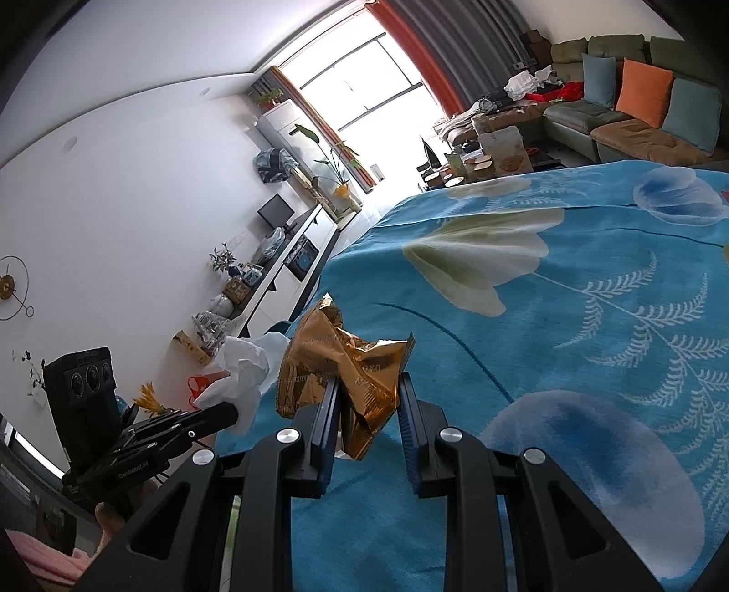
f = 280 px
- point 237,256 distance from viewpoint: 221.1 centimeters
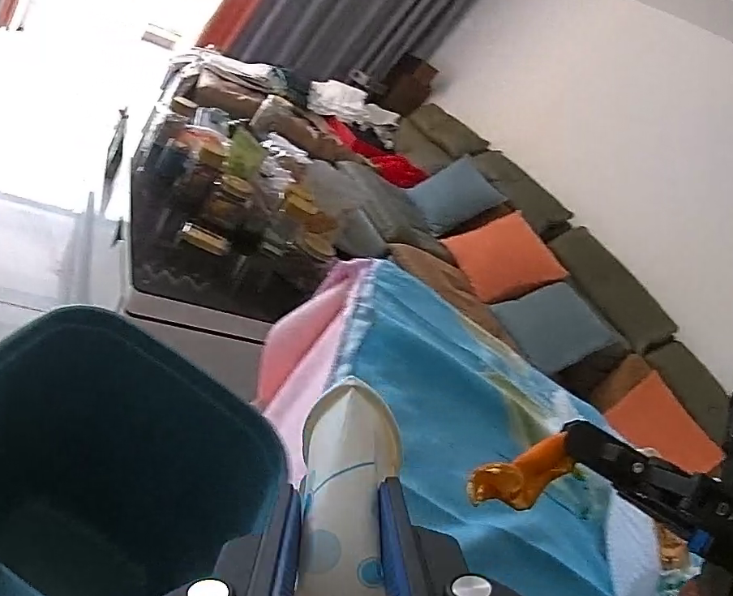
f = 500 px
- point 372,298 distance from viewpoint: 47.5 centimeters
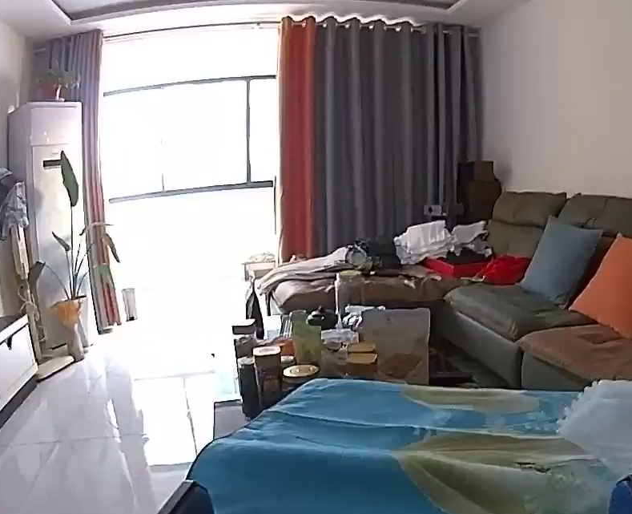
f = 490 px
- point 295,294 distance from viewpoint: 245.0 centimeters
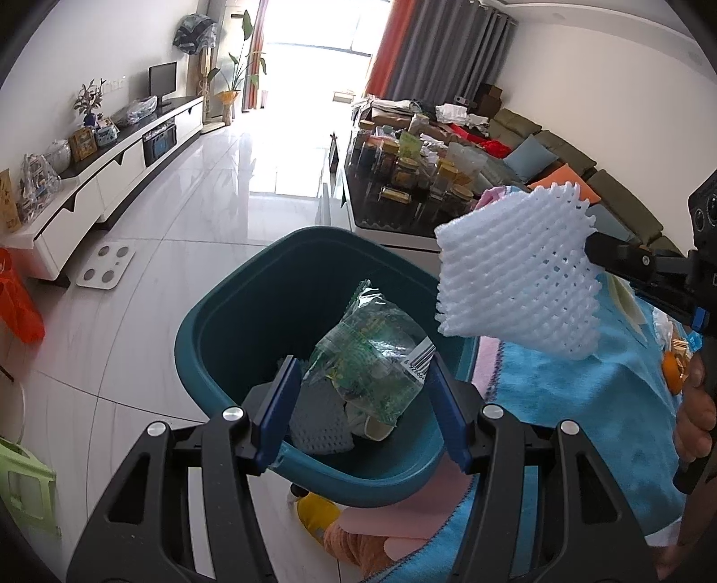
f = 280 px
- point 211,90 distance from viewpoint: 196.6 centimeters
